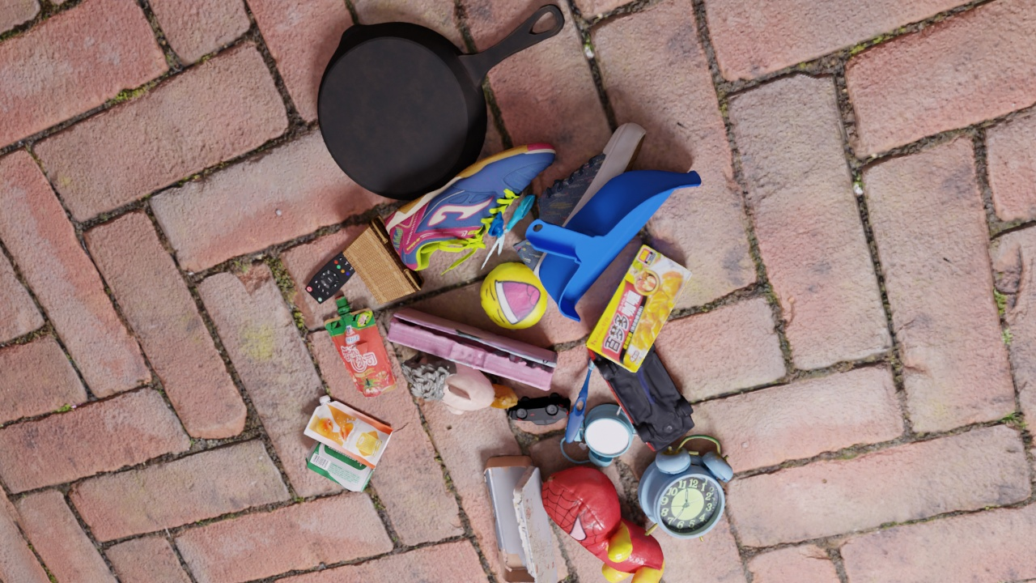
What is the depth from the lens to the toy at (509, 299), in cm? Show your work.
Edge pixels: (479, 295), (547, 295)
Actual size across the line of sight ~ 9.3 cm
Apparent size = 547 - 479 = 68 px
Focal length ~ 740 px
Distance = focal length * actual size / apparent size = 740 * 9.3 / 68 = 101.2 cm
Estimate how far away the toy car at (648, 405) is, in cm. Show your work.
Edge pixels: (595, 353), (657, 451)
Actual size across the line of sight ~ 15.9 cm
Apparent size = sqrt((657 - 595)**2 + (451 - 353)**2) = 116 px
Distance = focal length * actual size / apparent size = 740 * 15.9 / 116 = 101.4 cm
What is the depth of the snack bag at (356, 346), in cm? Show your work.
Edge pixels: (337, 297), (386, 391)
Actual size across the line of sight ~ 15.4 cm
Apparent size = sqrt((386 - 337)**2 + (391 - 297)**2) = 106 px
Distance = focal length * actual size / apparent size = 740 * 15.4 / 106 = 107.5 cm
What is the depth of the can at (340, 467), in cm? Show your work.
Edge pixels: (311, 453), (367, 483)
Actual size across the line of sight ~ 9.9 cm
Apparent size = sqrt((367 - 311)**2 + (483 - 453)**2) = 64 px
Distance = focal length * actual size / apparent size = 740 * 9.9 / 64 = 114.5 cm
